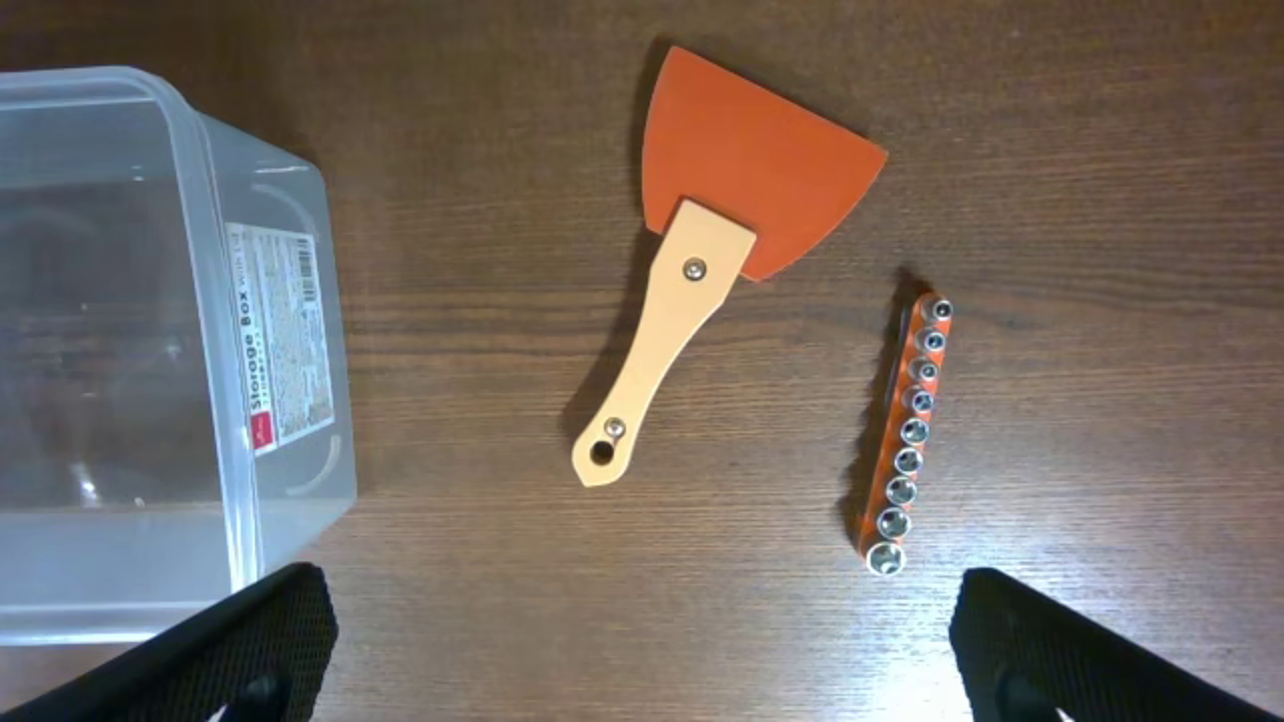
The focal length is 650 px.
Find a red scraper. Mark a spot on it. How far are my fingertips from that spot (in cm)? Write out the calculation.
Where the fingertips would meet: at (634, 598), depth ≈ 9.5 cm
Red scraper: at (759, 173), depth ≈ 26.8 cm
Ahead = object depth - fingertip depth = 26.8 - 9.5 = 17.3 cm
Right of the fingertips ≈ 5.1 cm
Down from the fingertips ≈ -11.1 cm
Distance = √(ahead² + right² + down²) = √(17.3² + 5.1² + (-11.1)²) = 21.2 cm
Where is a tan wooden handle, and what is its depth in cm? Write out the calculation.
Pixel: (707, 247)
Opposite edges: (586, 485), (720, 216)
Span in the image = √((720 - 586)² + (485 - 216)²) = 301 px
Physical span ≈ 12.9 cm
Depth = focal length · physical span / span in the image = 650 · 12.9 / 301 = 27.9 cm
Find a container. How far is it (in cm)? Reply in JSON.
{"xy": [181, 470], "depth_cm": 31.9}
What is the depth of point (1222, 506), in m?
0.282
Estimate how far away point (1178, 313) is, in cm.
27.5
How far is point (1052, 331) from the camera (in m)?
0.280
